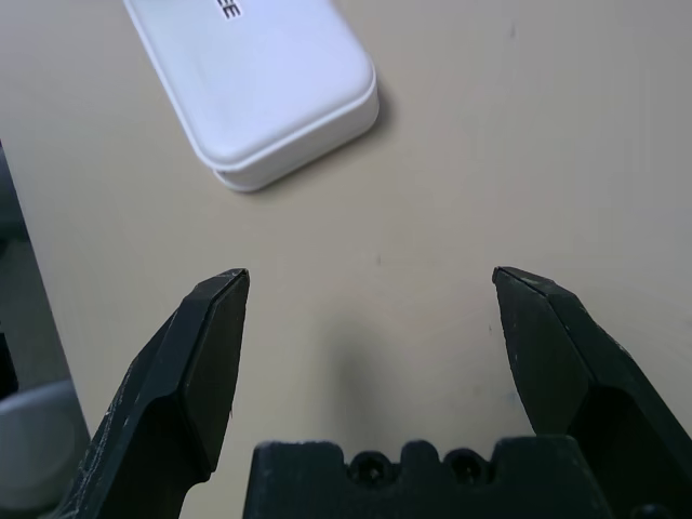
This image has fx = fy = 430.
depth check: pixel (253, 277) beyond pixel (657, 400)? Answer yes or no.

yes

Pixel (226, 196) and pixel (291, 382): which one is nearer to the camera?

pixel (291, 382)

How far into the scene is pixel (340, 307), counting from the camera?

0.178 m

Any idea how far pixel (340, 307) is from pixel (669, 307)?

0.127 m

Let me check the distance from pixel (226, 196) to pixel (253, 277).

0.042 m

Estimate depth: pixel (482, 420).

0.158 m

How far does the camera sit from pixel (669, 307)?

0.160 m

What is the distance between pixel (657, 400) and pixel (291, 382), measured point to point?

0.127 m

